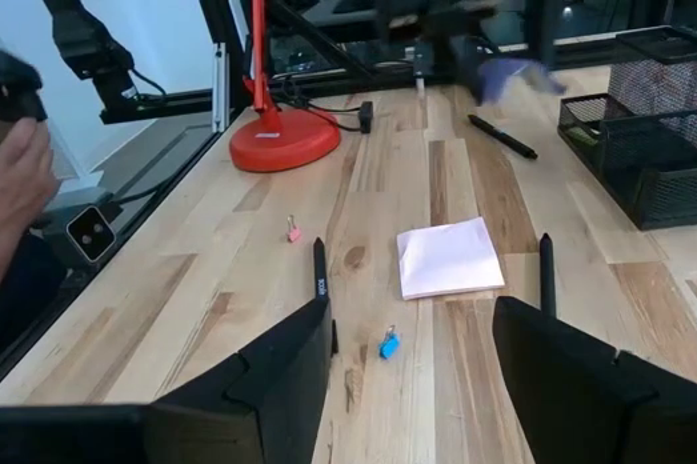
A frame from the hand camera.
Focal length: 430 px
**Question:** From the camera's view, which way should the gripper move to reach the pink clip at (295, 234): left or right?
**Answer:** left

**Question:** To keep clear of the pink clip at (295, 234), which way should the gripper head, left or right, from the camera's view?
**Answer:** right

